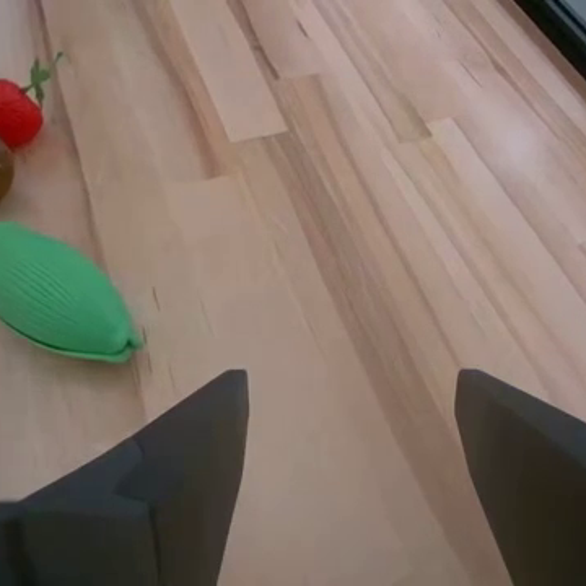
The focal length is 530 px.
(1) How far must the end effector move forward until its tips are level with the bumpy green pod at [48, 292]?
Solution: 12.7 cm
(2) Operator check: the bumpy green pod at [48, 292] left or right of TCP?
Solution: left
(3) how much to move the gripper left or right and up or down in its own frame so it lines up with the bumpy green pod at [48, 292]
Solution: 12.8 cm to the left / 2.6 cm down
